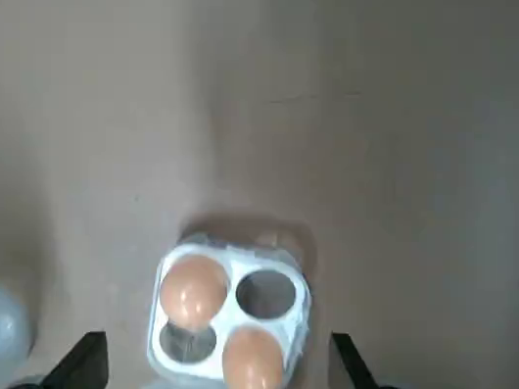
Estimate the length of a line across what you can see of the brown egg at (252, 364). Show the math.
Physical span ~ 4.1 cm
Endpoints: (222, 364), (282, 364)
Apparent span = 282 - 222 = 60 px
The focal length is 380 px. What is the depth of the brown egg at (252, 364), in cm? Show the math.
Depth = focal length * physical span / apparent span = 380 * 4.1 / 60 = 26.0 cm
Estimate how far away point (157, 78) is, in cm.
25.6
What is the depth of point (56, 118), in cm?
26.7
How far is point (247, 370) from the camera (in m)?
0.256
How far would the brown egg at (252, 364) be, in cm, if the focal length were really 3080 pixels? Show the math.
Depth = focal length * physical span / apparent span = 3080 * 4.1 / 60 = 210.5 cm
